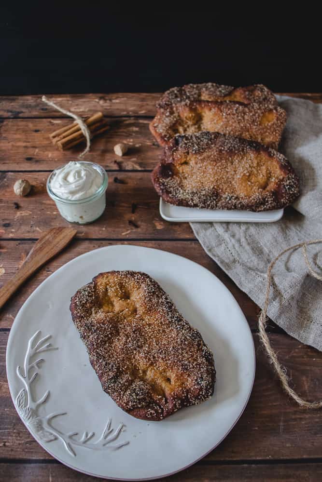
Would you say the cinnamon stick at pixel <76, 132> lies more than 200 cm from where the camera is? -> nope
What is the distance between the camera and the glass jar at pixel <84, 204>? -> about 87.9 cm
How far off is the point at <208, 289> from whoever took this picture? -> about 83.7 cm
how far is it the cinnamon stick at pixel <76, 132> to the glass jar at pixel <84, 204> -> about 16.6 cm
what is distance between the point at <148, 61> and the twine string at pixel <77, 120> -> about 17.0 cm
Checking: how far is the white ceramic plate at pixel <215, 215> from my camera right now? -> about 90.3 cm
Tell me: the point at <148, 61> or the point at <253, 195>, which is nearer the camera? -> the point at <253, 195>
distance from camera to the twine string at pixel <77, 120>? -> about 98.4 cm
